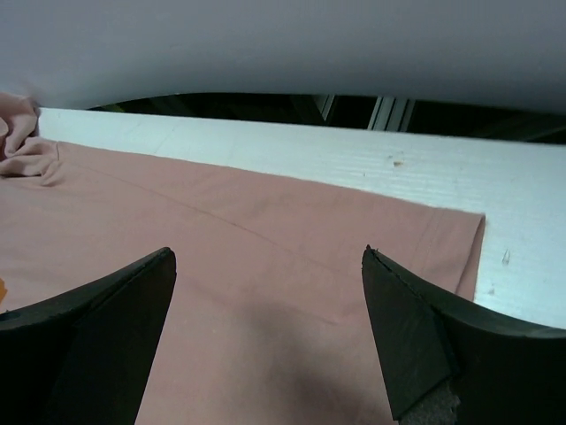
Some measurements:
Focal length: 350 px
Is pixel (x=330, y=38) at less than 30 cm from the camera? Yes.
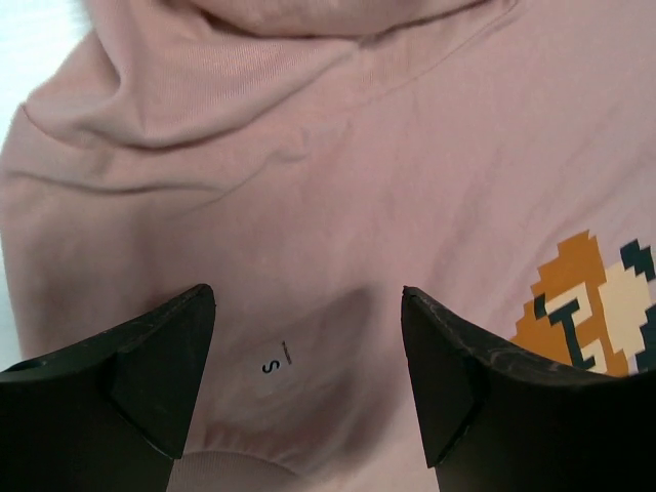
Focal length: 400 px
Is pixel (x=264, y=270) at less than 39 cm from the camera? Yes.
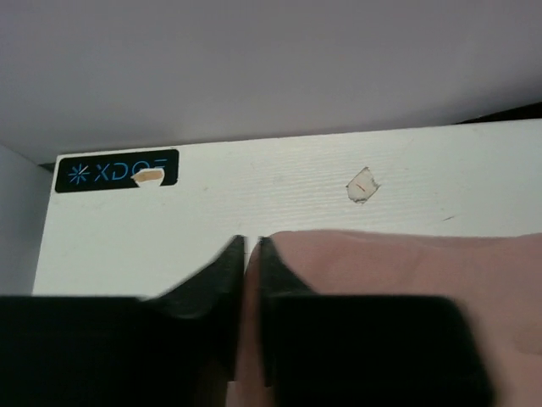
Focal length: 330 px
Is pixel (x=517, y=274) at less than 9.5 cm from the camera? No.
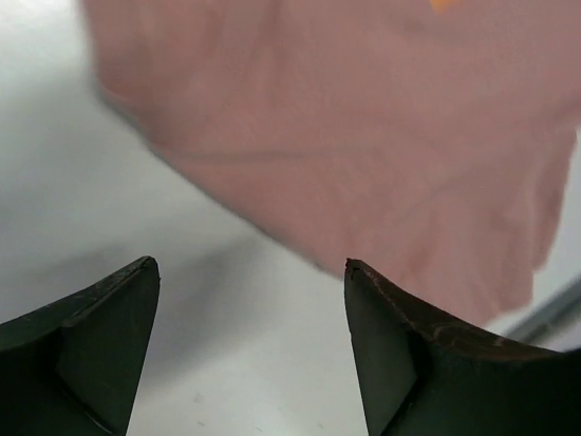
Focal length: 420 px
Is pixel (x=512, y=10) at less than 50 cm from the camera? Yes.
